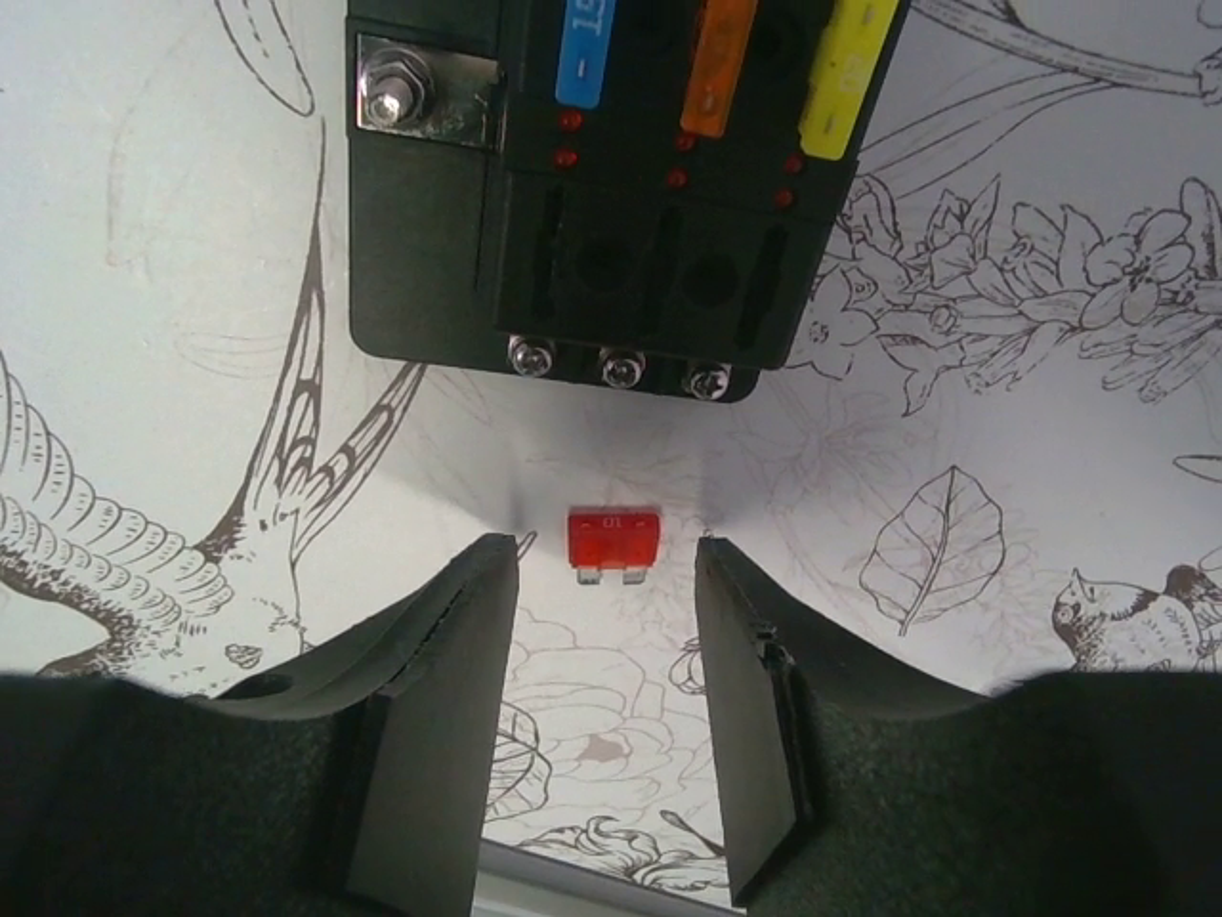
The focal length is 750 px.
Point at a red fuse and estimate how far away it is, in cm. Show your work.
Pixel: (608, 539)
Opposite edges: (569, 546), (657, 546)
Apparent size = 657 - 569 = 88 px
Real size ~ 1.8 cm
Depth = focal length * real size / apparent size = 750 * 1.8 / 88 = 15.3 cm
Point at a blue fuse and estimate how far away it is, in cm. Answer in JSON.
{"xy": [583, 62], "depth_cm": 8.2}
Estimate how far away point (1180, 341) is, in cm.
14.1
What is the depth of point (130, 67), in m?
0.10
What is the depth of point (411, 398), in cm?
13.8
